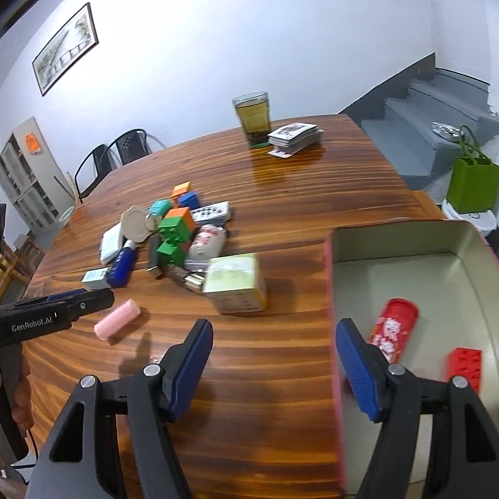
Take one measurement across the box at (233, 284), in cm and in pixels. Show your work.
Actual size ≈ 6.0 cm
Opposite edges: (230, 255), (237, 312)
Size in the image = √((237 - 230)² + (312 - 255)²) = 57 px
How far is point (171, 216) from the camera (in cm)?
28.4
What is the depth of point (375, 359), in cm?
8.4
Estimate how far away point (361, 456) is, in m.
0.131
